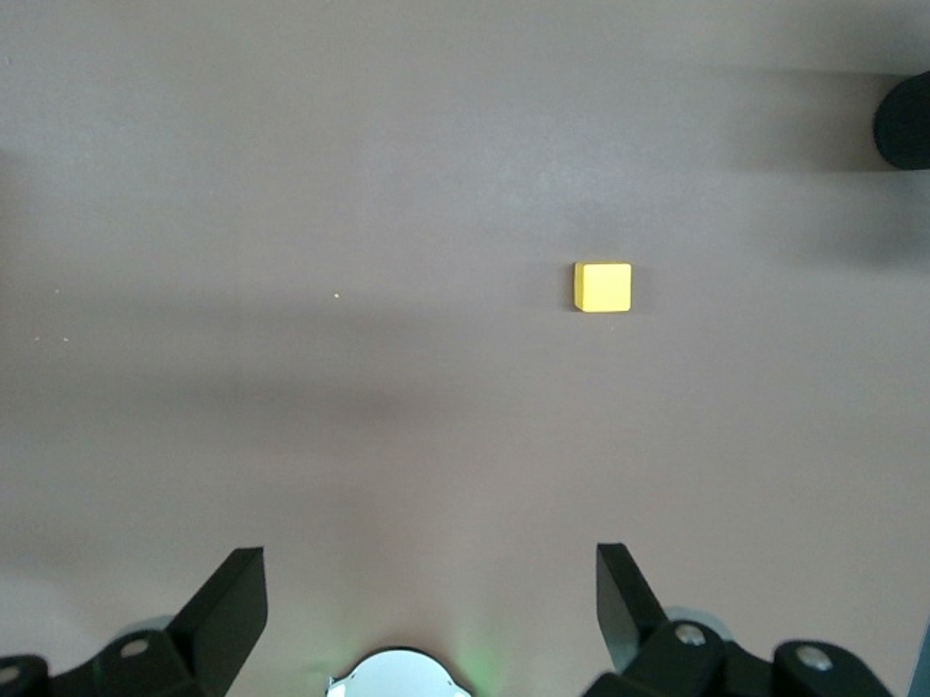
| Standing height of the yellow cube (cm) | 4.5 |
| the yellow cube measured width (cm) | 5.9 |
